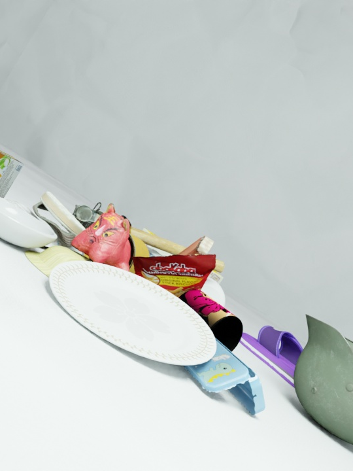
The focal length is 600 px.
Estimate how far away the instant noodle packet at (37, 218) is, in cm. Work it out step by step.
Edge pixels: (20, 202), (37, 251)
Real span across the line of sight ≈ 9.0 cm
Span in pixels = √((37 - 20)² + (251 - 202)²) = 52 px
Distance from the camera = focal length × real span / span in pixels = 600 × 9.0 / 52 = 103.8 cm
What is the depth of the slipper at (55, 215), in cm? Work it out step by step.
Edge pixels: (34, 204), (71, 245)
Real span across the line of sight ≈ 10.4 cm
Span in pixels = √((71 - 34)² + (245 - 204)²) = 55 px
Distance from the camera = focal length × real span / span in pixels = 600 × 10.4 / 55 = 113.5 cm
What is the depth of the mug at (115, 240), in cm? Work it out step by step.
Edge pixels: (85, 228), (135, 271)
Real span across the line of sight ≈ 12.1 cm
Span in pixels = √((135 - 85)² + (271 - 228)²) = 66 px
Distance from the camera = focal length × real span / span in pixels = 600 × 12.1 / 66 = 110.0 cm
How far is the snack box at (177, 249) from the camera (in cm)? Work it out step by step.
Edge pixels: (132, 229), (223, 269)
Real span across the line of sight ≈ 23.1 cm
Span in pixels = √((223 - 132)² + (269 - 229)²) = 99 px
Distance from the camera = focal length × real span / span in pixels = 600 × 23.1 / 99 = 140.0 cm
